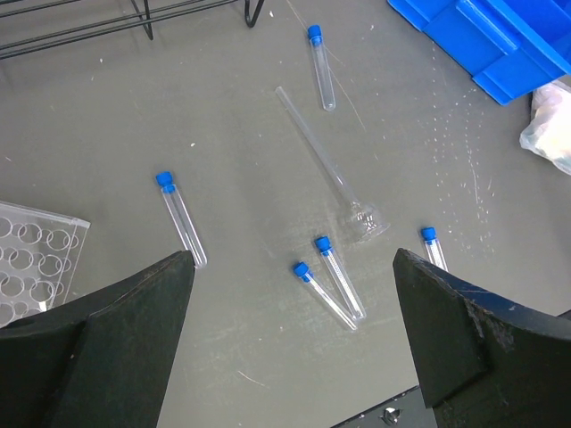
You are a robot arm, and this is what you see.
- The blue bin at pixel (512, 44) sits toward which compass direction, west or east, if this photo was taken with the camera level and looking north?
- East.
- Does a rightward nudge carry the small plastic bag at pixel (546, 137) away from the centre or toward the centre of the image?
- Away from the centre.
